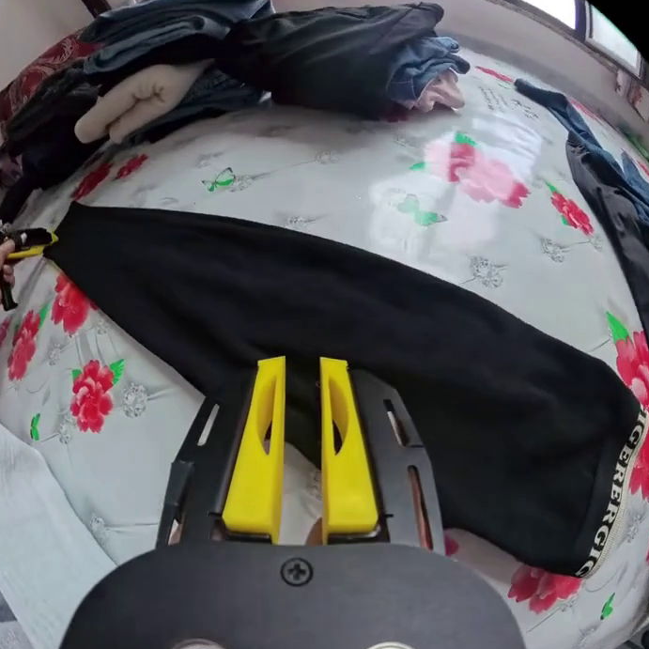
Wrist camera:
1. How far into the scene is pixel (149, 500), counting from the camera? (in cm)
Pixel (149, 500) sits about 18.3 centimeters away.
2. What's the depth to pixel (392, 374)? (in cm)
It's roughly 21.8 centimeters from the lens.
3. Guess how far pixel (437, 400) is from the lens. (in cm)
Around 20.9 centimeters.
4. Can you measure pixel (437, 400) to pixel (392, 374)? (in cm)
Straight line: 4.5 centimeters.
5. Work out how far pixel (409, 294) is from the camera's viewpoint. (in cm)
Roughly 24.7 centimeters from the viewpoint.
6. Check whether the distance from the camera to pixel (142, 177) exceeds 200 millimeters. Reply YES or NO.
YES
